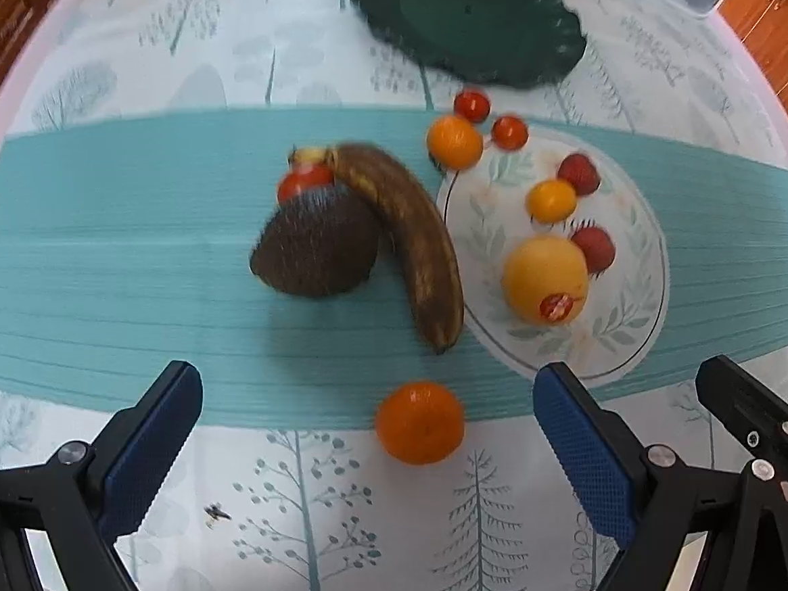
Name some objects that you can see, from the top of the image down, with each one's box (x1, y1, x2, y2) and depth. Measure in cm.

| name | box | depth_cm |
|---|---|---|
| red tomato | [454, 89, 491, 124] | 29.3 |
| orange fruit | [427, 115, 484, 171] | 26.6 |
| red tomato | [492, 116, 529, 151] | 28.7 |
| white round plate | [437, 126, 669, 386] | 28.4 |
| brown banana | [291, 143, 464, 354] | 23.5 |
| red lychee | [557, 153, 601, 197] | 27.4 |
| red tomato | [277, 165, 334, 204] | 25.2 |
| orange fruit | [525, 179, 577, 224] | 26.2 |
| dark avocado | [250, 184, 381, 298] | 20.7 |
| red lychee | [570, 223, 616, 275] | 25.0 |
| orange fruit | [502, 235, 589, 325] | 21.9 |
| orange fruit | [375, 381, 465, 465] | 19.6 |

